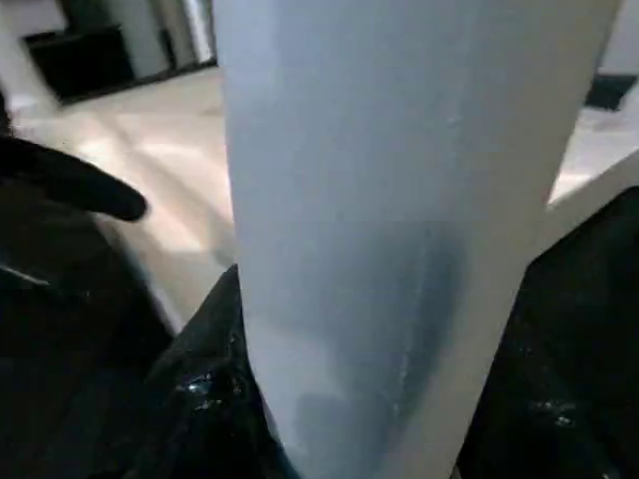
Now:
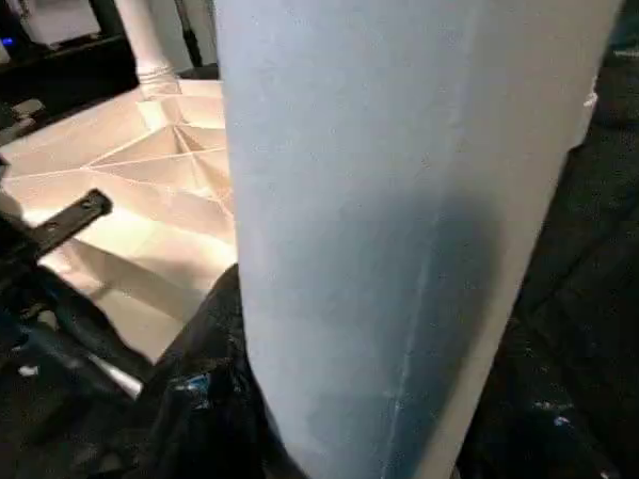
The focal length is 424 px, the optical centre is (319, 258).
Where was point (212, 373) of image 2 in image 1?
on the gripper
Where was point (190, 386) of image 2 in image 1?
on the gripper
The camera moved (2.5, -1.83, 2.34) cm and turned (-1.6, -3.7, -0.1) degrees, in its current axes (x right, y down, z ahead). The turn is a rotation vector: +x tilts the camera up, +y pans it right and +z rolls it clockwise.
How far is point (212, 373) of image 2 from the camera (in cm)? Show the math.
Match in image 1: it moves with the camera, so can't triangulate
Depth by eye ≈ 6.7 cm
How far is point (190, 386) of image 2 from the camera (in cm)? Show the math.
Match in image 1: it moves with the camera, so can't triangulate
Depth by eye ≈ 6.5 cm
